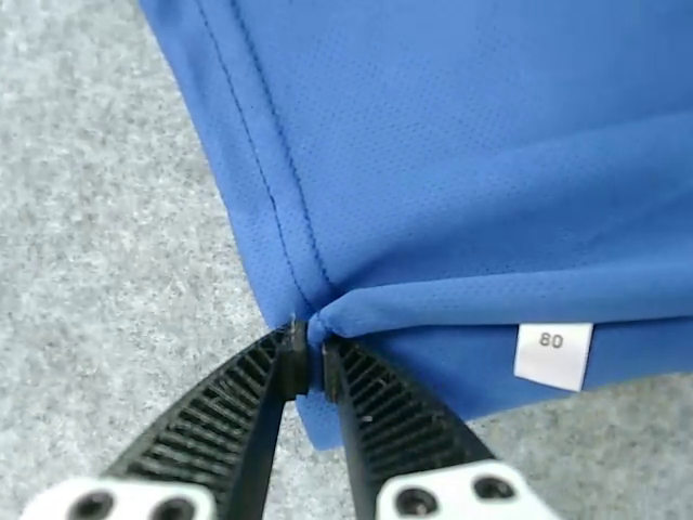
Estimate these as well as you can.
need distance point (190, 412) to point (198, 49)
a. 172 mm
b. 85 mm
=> b.
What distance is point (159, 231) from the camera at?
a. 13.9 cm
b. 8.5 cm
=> a.
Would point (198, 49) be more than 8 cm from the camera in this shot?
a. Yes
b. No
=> a.
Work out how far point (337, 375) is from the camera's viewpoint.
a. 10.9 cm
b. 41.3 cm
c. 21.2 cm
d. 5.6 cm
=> a.
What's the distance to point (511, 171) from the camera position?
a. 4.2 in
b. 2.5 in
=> a.
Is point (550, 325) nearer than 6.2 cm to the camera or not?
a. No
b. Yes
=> a.
